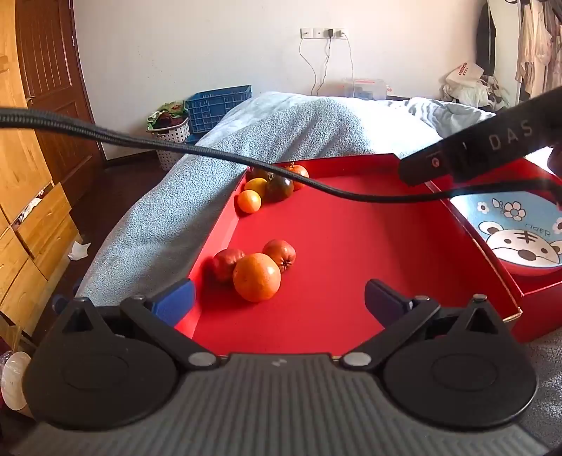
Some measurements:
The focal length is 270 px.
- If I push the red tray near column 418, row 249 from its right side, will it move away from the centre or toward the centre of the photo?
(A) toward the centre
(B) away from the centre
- A
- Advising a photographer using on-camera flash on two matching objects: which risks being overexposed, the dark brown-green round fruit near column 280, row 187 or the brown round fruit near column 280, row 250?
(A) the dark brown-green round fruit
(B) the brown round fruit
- B
